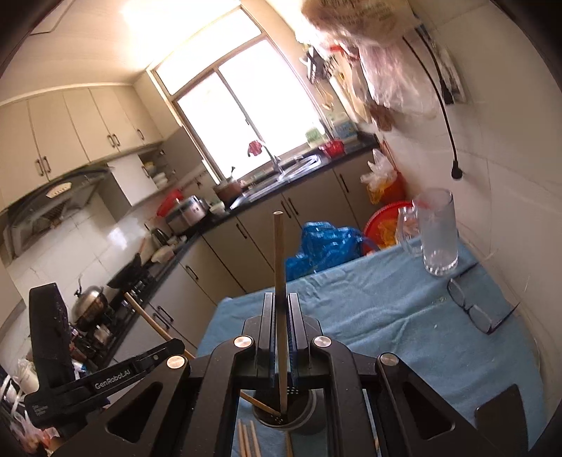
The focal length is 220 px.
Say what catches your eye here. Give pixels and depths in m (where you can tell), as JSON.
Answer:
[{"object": "black perforated cup", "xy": [302, 410], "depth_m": 0.200}, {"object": "flat black slab", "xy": [502, 415]}, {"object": "glass mug", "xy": [439, 236]}]

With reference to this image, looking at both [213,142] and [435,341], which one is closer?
[435,341]

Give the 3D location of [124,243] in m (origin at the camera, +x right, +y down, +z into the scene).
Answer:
(-1.278, 0.004, 1.479)

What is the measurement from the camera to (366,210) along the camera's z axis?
1.34m

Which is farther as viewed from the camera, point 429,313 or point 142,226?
point 142,226

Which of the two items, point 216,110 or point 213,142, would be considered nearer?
point 216,110

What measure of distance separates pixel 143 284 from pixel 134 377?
1329mm

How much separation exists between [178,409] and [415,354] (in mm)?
340

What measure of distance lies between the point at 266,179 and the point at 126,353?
66.63 inches

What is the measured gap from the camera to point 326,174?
1.28 metres

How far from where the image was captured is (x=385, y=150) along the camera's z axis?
1.04 m

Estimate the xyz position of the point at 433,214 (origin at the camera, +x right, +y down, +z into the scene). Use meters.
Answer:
(0.261, -0.047, 0.289)

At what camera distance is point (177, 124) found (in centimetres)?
170.2

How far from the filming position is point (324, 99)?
1373 mm

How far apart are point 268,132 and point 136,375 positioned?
1979mm

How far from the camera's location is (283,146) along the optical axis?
180.2 centimetres

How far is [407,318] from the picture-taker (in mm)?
310

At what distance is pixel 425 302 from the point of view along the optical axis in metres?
0.31
